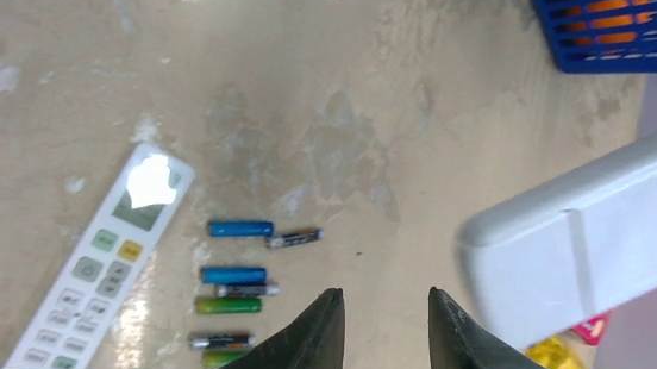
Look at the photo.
the remote control at (x=64, y=333) fingertip range ... 204 mm
side shift to align with the blue basket at (x=604, y=0) ... Right 185 mm
the blue basket at (x=604, y=0) forward distance from tips along the tool axis ... 332 mm
